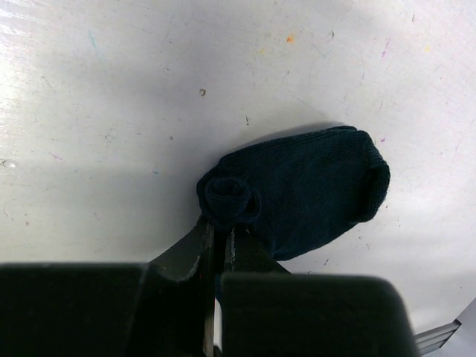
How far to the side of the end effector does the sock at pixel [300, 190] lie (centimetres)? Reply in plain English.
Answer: 3.9 centimeters to the right to line up with the sock at pixel [300, 190].
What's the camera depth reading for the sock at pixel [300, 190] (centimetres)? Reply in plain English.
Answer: Depth: 15.5 centimeters.
